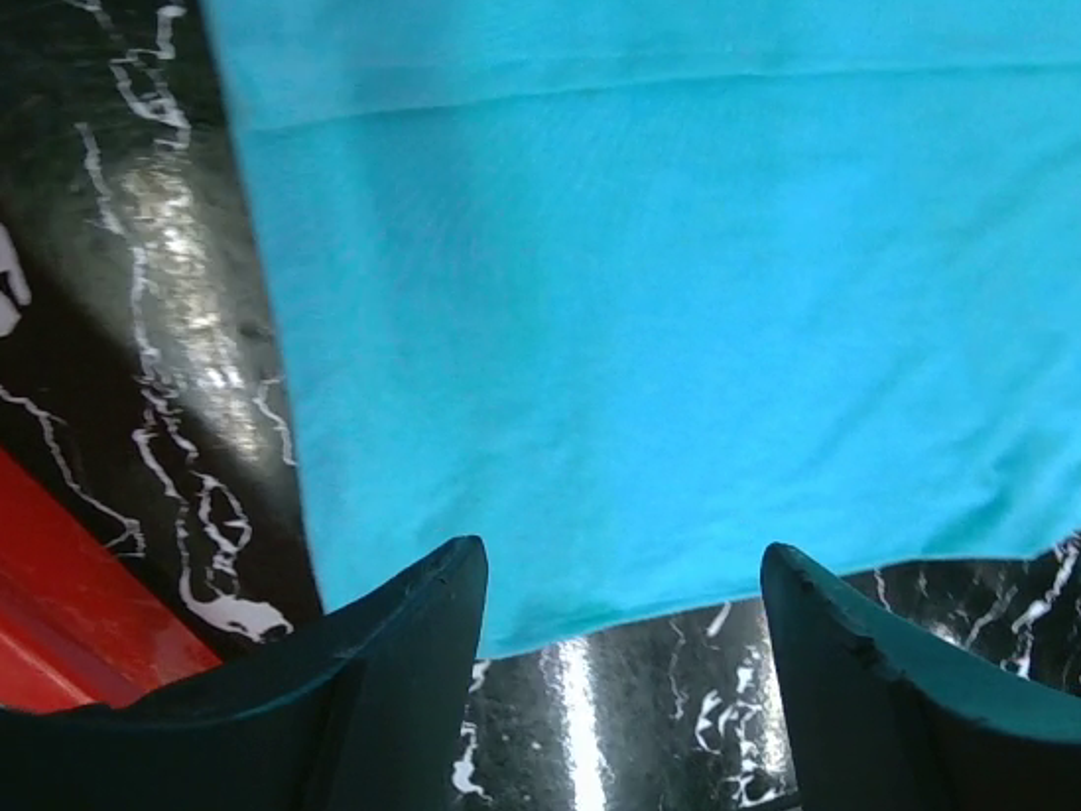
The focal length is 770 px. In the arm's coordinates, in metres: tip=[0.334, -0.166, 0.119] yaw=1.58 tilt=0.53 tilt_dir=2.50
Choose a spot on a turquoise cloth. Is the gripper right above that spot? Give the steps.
Turquoise cloth: at (662, 276)
Spot straight below the gripper: (513, 380)
Gap right in the image ≈ 0.048 m
Gap up in the image ≈ 0.030 m
Image right, in the arm's axes = (cos(yaw), sin(yaw)) = (cos(1.58), sin(1.58)) = (-0.009, 1.000)
Image up, in the arm's axes = (-sin(yaw), cos(yaw)) = (-1.000, -0.009)
Move = gap right · image right + gap up · image up = 0.048 · (-0.009, 1.000) + 0.030 · (-1.000, -0.009) = (-0.030, 0.048) m
Target = tip + move = (0.334, -0.166) + (-0.030, 0.048) = (0.304, -0.118) m
Length of the move = √((-0.030)² + 0.048²) = 0.057 m
Lined up (within 0.02 m)? 0.057 ≥ 0.02, so no
